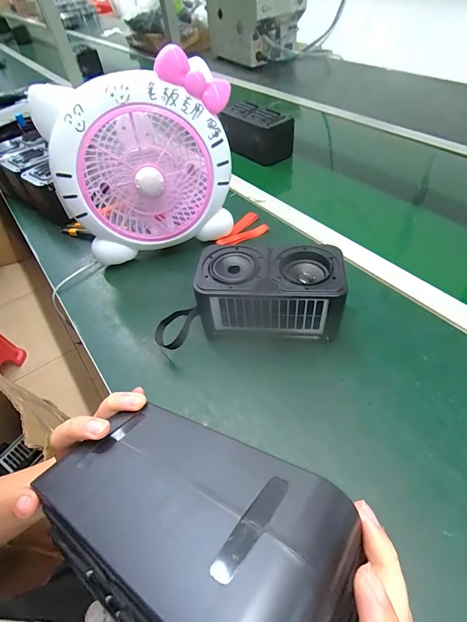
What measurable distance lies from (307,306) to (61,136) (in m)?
0.39

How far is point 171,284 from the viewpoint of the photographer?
1.712 feet

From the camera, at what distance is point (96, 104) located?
1.403 feet

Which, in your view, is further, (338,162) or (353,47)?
(353,47)

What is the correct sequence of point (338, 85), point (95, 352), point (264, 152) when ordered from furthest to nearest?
1. point (338, 85)
2. point (264, 152)
3. point (95, 352)

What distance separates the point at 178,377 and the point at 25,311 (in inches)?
56.11

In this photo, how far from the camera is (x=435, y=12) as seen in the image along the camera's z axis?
4.373 ft

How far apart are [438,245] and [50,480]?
134.6 centimetres

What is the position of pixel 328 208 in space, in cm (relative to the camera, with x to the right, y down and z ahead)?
(34.7, -37.7, 123.7)

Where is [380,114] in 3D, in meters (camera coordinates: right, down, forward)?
(0.516, -0.687, 1.182)

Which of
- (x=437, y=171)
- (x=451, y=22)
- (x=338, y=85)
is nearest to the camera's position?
(x=437, y=171)

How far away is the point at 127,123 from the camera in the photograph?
498 millimetres

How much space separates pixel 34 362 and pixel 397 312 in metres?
1.48

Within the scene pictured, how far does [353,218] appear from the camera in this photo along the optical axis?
1.25 metres

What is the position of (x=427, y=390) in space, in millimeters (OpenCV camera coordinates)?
(221, 91, 385)

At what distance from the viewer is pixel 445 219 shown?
114.3 centimetres

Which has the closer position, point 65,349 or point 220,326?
point 220,326

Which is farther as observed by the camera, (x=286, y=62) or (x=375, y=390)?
(x=286, y=62)

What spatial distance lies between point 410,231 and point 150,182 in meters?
1.07

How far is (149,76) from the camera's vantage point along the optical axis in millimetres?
441

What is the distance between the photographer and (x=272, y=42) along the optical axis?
1293mm

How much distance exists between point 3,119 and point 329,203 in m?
1.03

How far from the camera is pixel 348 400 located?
0.38 meters
